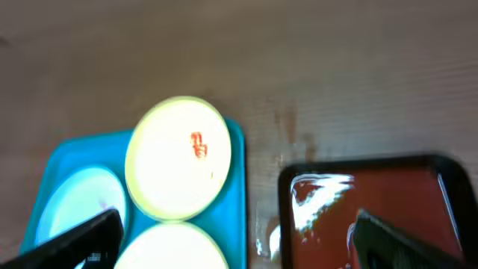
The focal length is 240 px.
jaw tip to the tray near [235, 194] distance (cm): 25
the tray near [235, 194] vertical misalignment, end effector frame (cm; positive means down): 15
